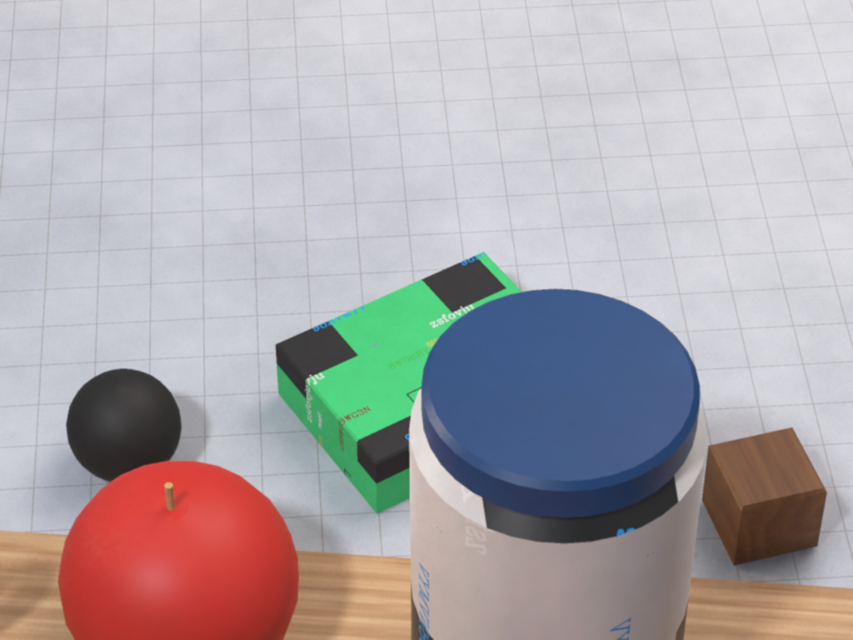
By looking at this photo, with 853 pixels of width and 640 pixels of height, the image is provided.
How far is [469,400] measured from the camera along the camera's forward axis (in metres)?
0.676

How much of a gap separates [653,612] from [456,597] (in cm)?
5.8

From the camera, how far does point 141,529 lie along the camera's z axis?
738 mm

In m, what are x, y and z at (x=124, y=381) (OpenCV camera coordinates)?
(-0.103, 0.021, 0.824)

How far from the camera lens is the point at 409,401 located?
0.835m

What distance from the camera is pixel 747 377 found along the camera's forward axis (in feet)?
2.888

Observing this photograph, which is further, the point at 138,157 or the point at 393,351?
the point at 138,157

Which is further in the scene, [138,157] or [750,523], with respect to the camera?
[138,157]

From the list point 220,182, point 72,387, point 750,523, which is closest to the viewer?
point 750,523

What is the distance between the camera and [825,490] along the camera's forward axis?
80.3cm

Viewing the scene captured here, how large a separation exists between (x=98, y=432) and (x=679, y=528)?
226 mm

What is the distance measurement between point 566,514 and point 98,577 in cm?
16.0

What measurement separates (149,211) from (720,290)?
0.736ft

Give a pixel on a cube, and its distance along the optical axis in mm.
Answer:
(763,496), 799 mm

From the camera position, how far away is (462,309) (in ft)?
2.843

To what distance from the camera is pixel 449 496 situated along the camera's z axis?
0.675 meters

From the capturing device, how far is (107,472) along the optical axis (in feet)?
2.705

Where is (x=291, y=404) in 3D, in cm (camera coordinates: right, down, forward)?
(-4.9, 3.0, 86.6)

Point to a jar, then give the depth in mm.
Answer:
(555, 474), 656 mm
